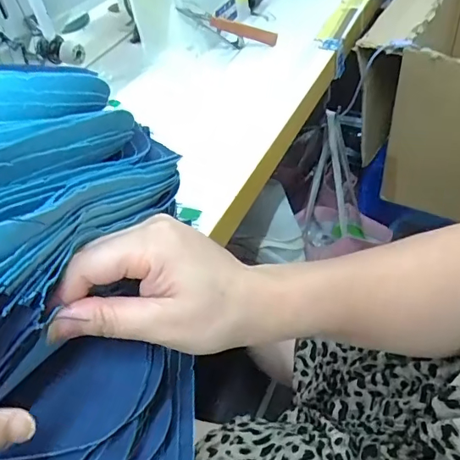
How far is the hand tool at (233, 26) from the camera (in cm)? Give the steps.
Opposite edges: (176, 9), (277, 39)
Physical size across the view ≈ 14.0 cm
Apparent size = sqrt((277 - 176)^2 + (39 - 9)^2) = 105 px
Focal length ≈ 480 px
Depth = focal length * physical size / apparent size = 480 * 14.0 / 105 = 64.0 cm
